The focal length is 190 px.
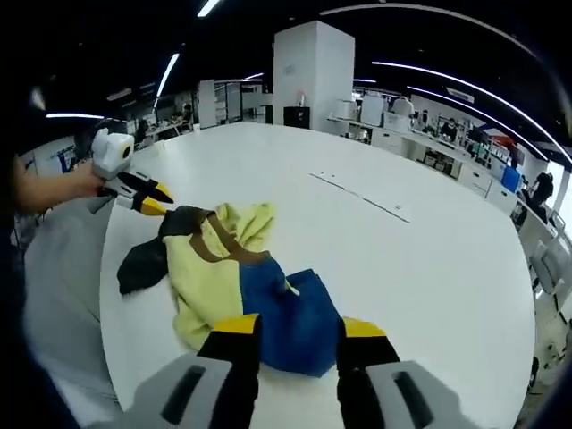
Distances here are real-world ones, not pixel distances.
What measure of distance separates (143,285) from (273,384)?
224mm

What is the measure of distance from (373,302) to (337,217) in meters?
0.18

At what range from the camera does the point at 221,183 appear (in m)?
0.46

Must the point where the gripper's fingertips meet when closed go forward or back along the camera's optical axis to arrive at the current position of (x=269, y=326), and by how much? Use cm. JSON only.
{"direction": "forward", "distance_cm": 2.8}

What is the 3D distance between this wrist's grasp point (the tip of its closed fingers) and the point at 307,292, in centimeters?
7.2

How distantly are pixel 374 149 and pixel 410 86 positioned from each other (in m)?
5.63

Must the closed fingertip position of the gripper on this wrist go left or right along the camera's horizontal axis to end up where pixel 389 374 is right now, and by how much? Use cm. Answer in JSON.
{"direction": "right", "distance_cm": 2.3}

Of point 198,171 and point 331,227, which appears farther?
point 198,171

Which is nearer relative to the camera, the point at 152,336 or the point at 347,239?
the point at 152,336

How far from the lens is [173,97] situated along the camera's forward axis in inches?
149.51

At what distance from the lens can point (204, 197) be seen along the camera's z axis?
0.41 meters

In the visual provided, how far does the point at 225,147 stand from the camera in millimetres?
774

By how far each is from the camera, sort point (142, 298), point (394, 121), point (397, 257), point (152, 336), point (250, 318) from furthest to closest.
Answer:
point (394, 121), point (397, 257), point (142, 298), point (152, 336), point (250, 318)

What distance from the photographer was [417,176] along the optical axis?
56.8cm

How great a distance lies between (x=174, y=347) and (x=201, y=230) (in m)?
0.16

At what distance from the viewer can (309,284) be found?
0.693 ft

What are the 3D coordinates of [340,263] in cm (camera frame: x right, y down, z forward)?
(6.5, 4.9, 26.2)

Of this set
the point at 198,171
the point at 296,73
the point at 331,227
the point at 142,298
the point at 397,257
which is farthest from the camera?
the point at 296,73

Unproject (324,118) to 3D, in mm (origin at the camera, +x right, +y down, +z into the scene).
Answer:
(458, -1717, 2540)

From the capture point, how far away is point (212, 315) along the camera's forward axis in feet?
0.52

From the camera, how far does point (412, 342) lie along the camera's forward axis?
0.521 ft

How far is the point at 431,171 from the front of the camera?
64.9 centimetres

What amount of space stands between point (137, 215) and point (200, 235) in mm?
296

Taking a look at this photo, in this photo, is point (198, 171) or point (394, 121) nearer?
point (198, 171)

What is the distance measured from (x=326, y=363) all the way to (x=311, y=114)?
2914 millimetres

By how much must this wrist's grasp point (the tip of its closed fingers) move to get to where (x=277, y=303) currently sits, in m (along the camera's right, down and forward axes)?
(-0.029, 0.019, 0.051)

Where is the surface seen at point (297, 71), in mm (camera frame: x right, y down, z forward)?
(29, -2490, 2219)
